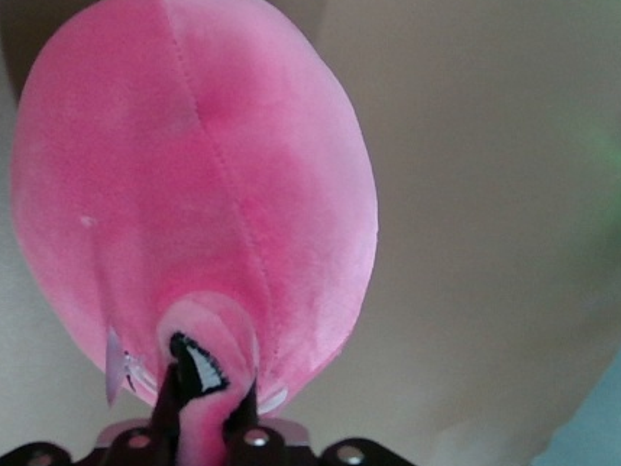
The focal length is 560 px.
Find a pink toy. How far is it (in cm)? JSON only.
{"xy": [194, 197], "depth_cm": 14.8}
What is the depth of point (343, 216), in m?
0.165
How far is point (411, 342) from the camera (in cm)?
54.6
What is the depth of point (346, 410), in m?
0.573
